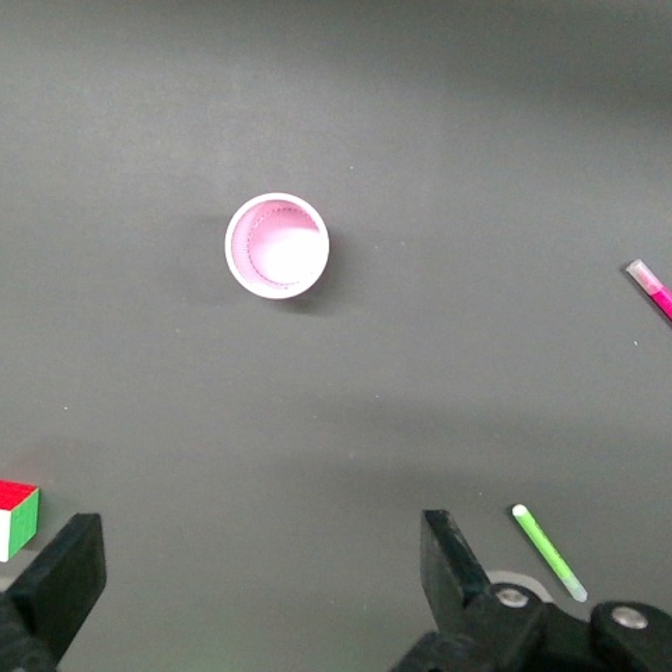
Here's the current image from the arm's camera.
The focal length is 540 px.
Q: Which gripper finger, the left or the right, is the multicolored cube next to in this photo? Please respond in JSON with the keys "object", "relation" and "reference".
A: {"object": "multicolored cube", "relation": "next to", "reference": "left gripper finger"}
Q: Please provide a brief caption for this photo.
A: Robot gripper above scattered tabletop items
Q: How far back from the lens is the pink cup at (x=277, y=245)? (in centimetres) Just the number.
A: 55.1
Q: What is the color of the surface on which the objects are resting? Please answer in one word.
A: Gray
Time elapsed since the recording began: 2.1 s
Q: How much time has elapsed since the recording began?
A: The elapsed time since the recording began is 2.1 s.
